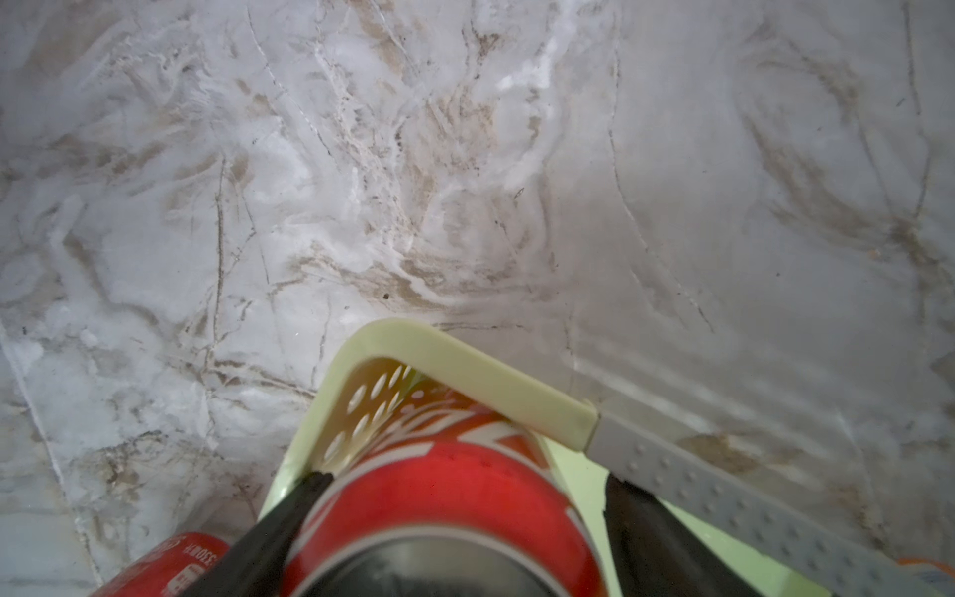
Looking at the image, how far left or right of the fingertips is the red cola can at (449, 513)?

It comes to 0.4 cm to the left.

